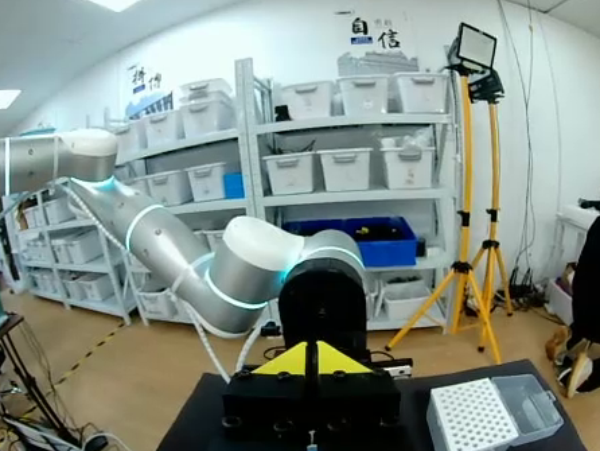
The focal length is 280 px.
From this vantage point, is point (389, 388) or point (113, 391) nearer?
point (389, 388)

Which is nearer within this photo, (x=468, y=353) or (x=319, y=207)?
(x=468, y=353)

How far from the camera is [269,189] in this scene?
1.727m

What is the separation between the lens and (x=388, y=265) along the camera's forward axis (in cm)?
151.8

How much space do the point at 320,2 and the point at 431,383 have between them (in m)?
2.417

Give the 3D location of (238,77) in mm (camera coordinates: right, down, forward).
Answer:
(-360, -859, 1462)

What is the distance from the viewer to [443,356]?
142.0 centimetres

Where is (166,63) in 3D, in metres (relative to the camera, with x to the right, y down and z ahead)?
(-1.203, -1.453, 2.036)

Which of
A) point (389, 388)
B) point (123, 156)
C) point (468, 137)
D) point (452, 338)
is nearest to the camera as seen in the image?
point (389, 388)

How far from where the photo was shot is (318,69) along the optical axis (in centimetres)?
185.5

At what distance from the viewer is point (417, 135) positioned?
4.140 ft

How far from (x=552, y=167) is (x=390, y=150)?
164.1 centimetres

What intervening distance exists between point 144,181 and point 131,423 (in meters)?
1.565

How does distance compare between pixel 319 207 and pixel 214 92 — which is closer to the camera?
pixel 214 92

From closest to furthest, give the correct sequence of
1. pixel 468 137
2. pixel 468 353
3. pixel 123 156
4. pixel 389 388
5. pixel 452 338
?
pixel 389 388 < pixel 468 137 < pixel 468 353 < pixel 452 338 < pixel 123 156

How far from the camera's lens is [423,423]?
0.334 m

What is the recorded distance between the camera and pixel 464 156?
1287 mm

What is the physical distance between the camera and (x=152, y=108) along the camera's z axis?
2.148 m

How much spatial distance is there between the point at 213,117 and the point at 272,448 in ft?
5.974

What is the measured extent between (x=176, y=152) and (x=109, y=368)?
5.684ft

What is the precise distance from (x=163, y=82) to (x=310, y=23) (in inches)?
52.55

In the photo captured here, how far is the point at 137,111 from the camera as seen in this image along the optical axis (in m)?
2.179

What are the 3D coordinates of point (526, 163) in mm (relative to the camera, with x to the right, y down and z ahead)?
(1779, -528, 1683)
